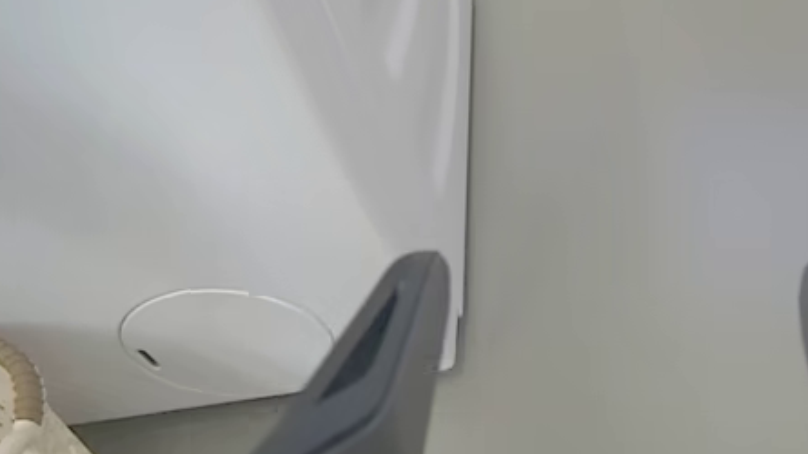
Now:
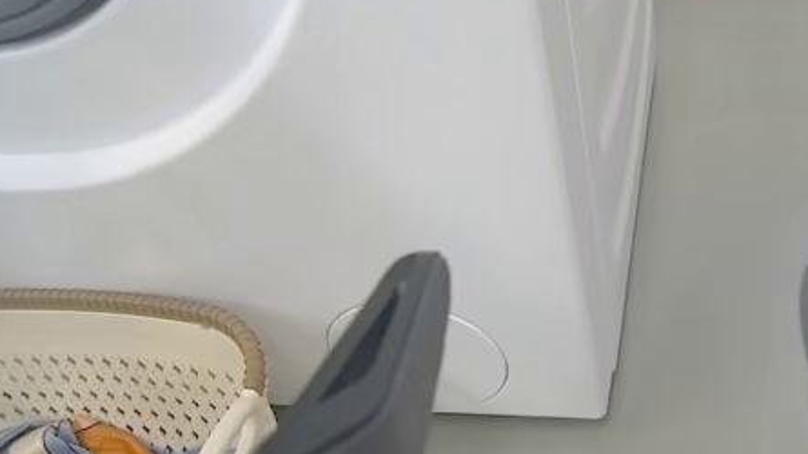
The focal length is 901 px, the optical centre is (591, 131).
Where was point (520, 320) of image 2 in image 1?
[328, 284]
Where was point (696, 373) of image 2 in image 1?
[549, 297]
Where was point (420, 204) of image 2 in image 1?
[173, 180]
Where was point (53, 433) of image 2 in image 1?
out of view
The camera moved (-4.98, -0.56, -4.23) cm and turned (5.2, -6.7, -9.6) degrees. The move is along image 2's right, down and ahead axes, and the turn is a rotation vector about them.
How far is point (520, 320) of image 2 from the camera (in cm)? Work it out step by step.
Same point in image 1: (328, 284)
Lens distortion: small
With the camera's turn undone = (328, 284) rotated by (-5.2, 6.7, 9.6) degrees = (407, 327)
Disparity in x = 407 − 520 = -113 px
Pixels from centre = 407 − 591 = -184 px
Depth = (focal length × move right − pixels from centre × move ahead) ÷ disparity = (901 × (-4.98) − (-184) × (-4.23)) ÷ (-113) = (-4486.98 − 778.32) ÷ (-113) = -5265.3 ÷ (-113) = 46.6 cm
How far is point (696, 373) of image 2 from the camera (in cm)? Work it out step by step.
Same point in image 1: (549, 297)
Lens distortion: small
With the camera's turn undone = (549, 297) rotated by (-5.2, 6.7, 9.6) degrees = (620, 382)
Disparity in x = 620 − 696 = -76 px
Pixels from centre = 620 − 591 = 29 px
Depth = (focal length × move right − pixels from centre × move ahead) ÷ disparity = (901 × (-4.98) − 29 × (-4.23)) ÷ (-76) = (-4486.98 − (-122.67)) ÷ (-76) = -4364.31 ÷ (-76) = 57.4 cm
